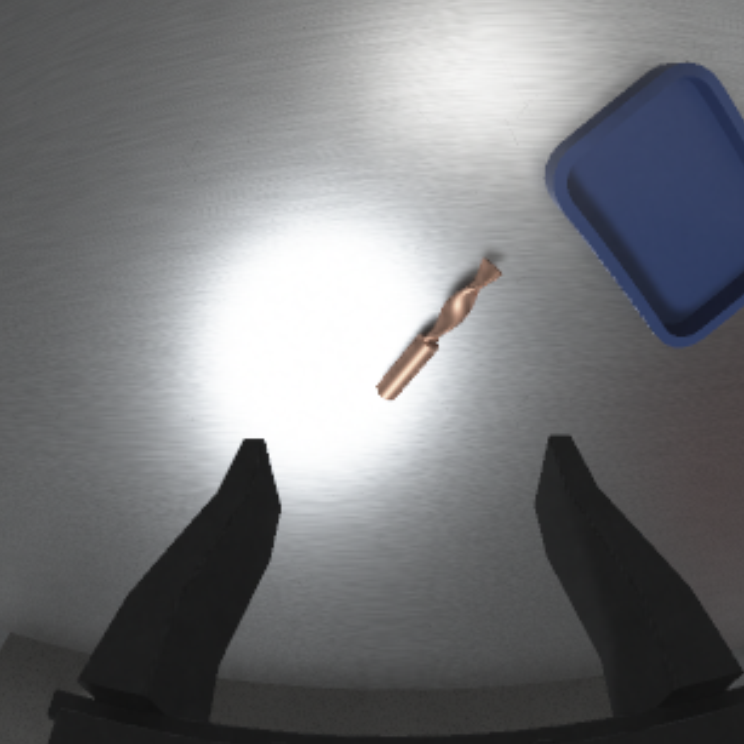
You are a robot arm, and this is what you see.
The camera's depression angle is 59°.
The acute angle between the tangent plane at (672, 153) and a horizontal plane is 0°.
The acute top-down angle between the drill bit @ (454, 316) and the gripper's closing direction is 53°.
